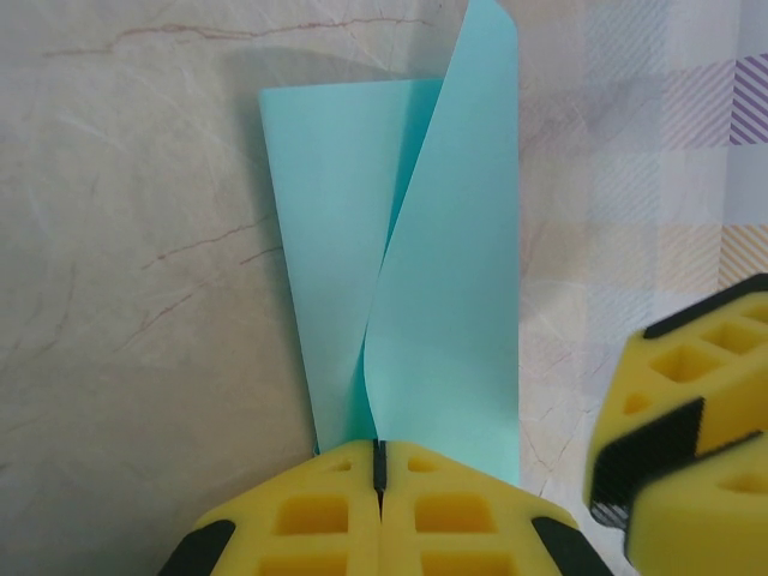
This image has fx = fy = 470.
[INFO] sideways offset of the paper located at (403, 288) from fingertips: right: 5 mm
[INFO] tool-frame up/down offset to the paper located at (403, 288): up: 31 mm
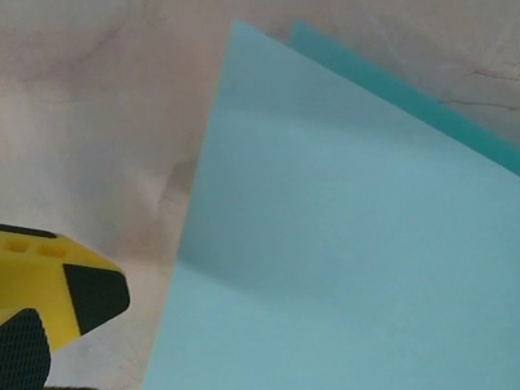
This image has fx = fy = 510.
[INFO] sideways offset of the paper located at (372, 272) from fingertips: right: 19 mm
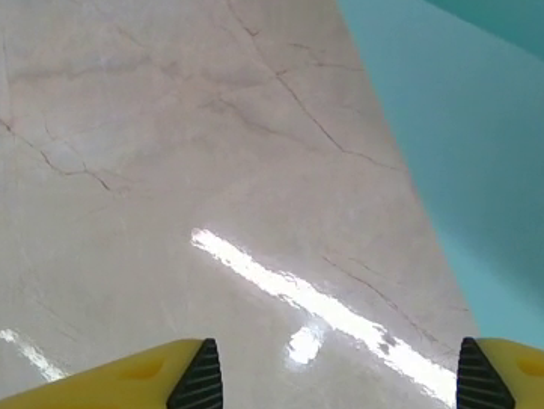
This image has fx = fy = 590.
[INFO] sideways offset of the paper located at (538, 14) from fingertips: right: 51 mm
